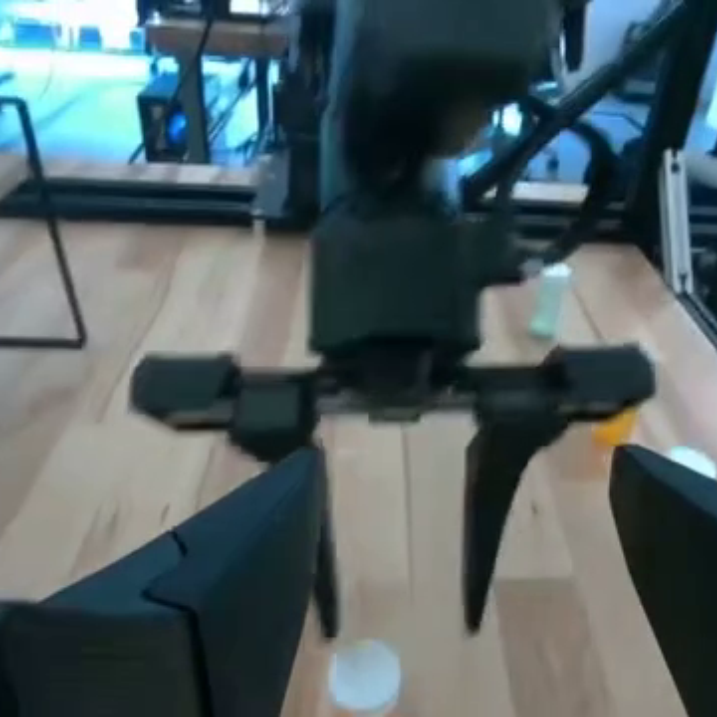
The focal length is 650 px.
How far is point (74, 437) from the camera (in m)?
0.41
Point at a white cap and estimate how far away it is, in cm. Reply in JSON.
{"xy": [363, 664], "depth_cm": 30.3}
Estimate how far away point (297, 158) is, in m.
0.66
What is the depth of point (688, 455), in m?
0.35
